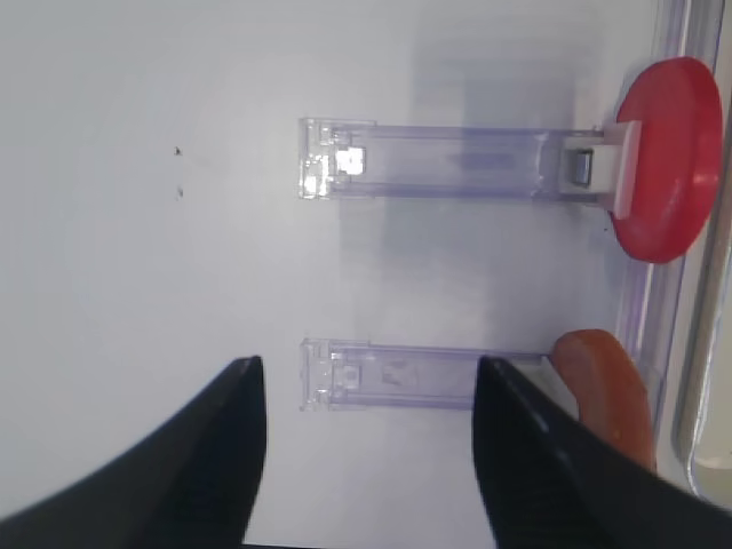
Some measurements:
> I'd like the distance from the camera to point [707, 137]. In centimetres, please. Digits only.
19.2
> dist point [661, 71] to point [422, 363], in centimetres? Digits only.
17.5
> Tell me the distance from the viewpoint to point [335, 430]. In centimetres, please. Digits only.
31.0
> Give me the depth of point [172, 161]. In centimetres, please. Digits only.
28.2
> Depth check: which is nearer the camera, point [275, 168] or point [661, 71]?
point [661, 71]
> Straight-line distance, point [335, 430] to point [275, 168], in centimetres? Digits only.
14.6
